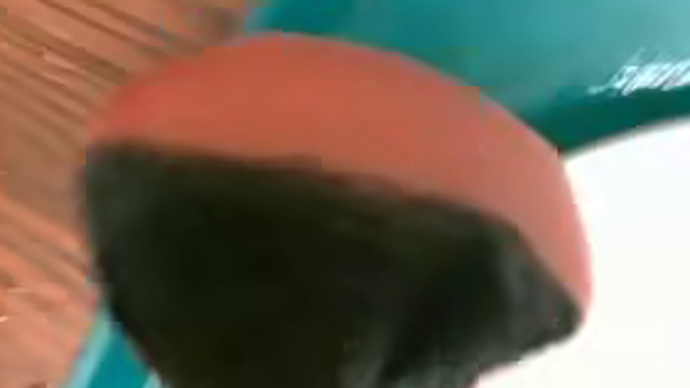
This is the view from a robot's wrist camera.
- How far is the surface at (556,182) from me, looking through this camera?
- 0.144 meters.
- Estimate the camera's range to the surface at (656,286).
- 0.150 meters.
- So how far away from us is the surface at (94,84) in this picture?
- 0.159 meters.
